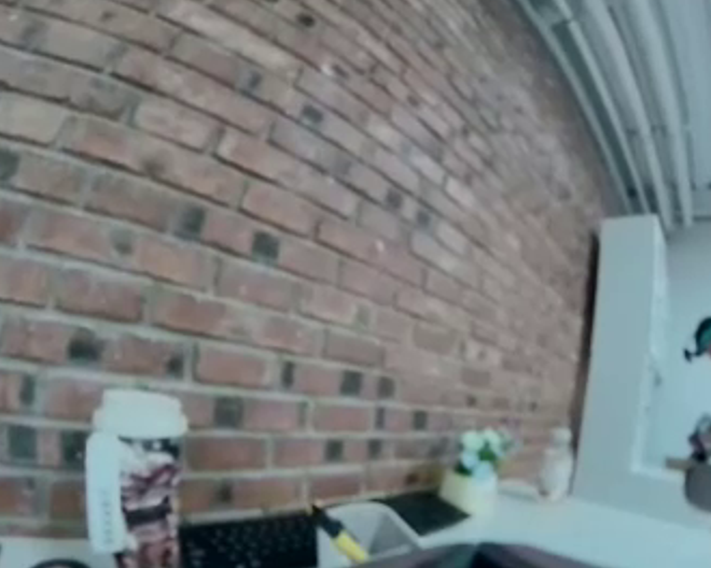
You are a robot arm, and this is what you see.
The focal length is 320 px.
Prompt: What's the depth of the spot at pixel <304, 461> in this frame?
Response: 47.0 centimetres

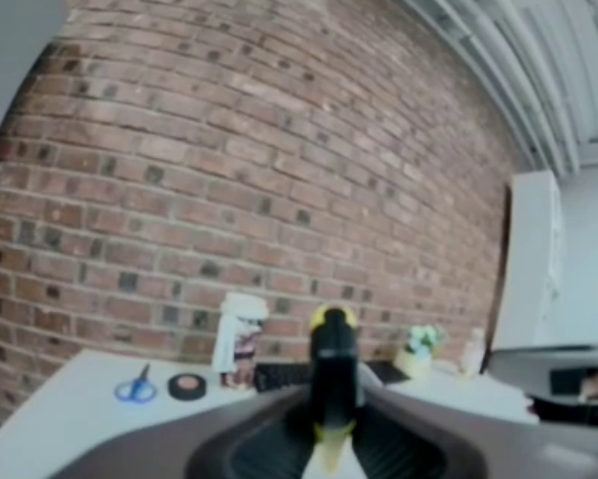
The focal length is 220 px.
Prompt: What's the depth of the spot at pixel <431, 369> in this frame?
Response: 61.3 centimetres

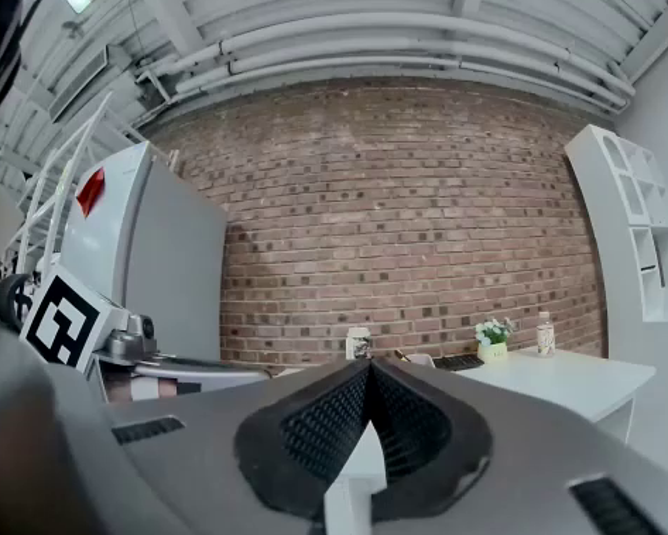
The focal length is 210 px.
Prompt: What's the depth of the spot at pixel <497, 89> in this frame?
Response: 97.2 centimetres

